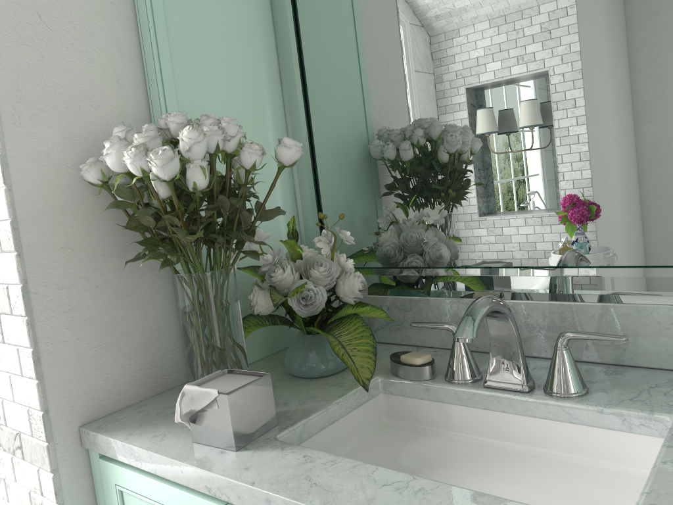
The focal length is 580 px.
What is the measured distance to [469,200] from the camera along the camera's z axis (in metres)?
1.41

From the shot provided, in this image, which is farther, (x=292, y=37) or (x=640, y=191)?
(x=292, y=37)

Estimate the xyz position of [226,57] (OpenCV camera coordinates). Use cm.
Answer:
(-29, -46, 156)

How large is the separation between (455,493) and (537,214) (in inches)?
27.2

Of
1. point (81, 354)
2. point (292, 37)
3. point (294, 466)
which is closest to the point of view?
point (294, 466)

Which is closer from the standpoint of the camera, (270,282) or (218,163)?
(270,282)

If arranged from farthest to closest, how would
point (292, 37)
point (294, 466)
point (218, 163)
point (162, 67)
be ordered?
point (292, 37) → point (218, 163) → point (162, 67) → point (294, 466)

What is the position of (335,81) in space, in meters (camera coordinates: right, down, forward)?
(0.00, -0.40, 1.61)

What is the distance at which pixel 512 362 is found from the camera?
1.18 meters

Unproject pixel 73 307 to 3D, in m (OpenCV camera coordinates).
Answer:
(-0.57, 0.17, 1.26)

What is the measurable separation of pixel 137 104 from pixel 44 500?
2.99 feet

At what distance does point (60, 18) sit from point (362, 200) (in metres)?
0.84

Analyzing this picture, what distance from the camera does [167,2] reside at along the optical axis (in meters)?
1.42

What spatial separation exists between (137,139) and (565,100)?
0.88 meters

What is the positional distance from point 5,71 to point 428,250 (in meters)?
1.03

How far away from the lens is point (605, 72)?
1.18m

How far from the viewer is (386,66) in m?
1.50

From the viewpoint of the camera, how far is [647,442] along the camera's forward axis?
1005mm

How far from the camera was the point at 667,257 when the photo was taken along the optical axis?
116 cm

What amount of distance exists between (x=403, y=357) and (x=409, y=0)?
86 centimetres

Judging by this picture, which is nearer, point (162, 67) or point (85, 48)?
point (85, 48)

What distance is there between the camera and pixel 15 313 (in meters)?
1.21

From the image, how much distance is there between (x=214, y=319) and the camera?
3.96ft
